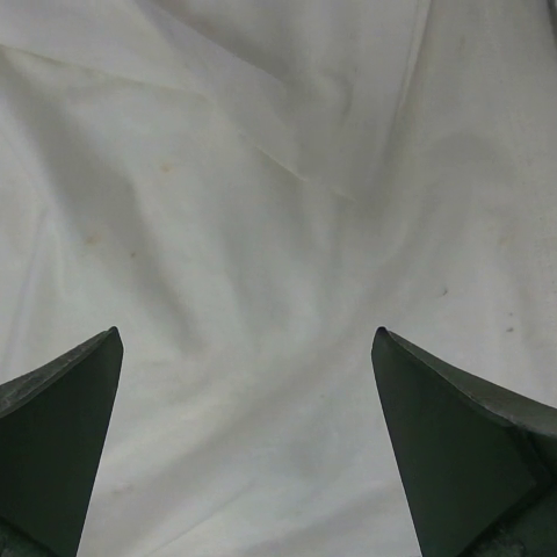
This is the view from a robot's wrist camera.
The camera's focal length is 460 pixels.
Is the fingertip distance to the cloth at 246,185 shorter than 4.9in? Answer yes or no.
yes
